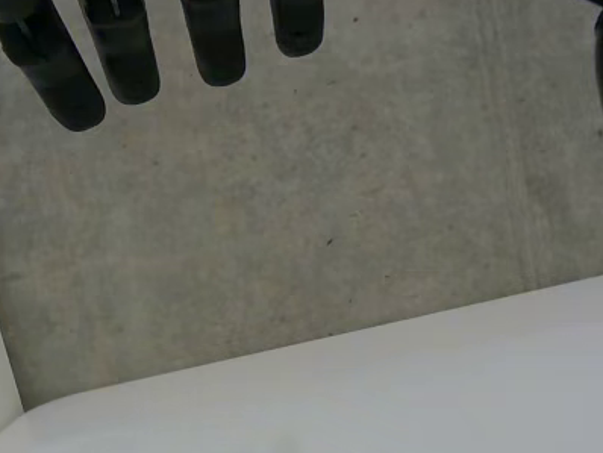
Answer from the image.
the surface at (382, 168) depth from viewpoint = 632 mm
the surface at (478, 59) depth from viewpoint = 631 mm
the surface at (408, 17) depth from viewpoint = 628 mm
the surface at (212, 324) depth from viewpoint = 631 mm
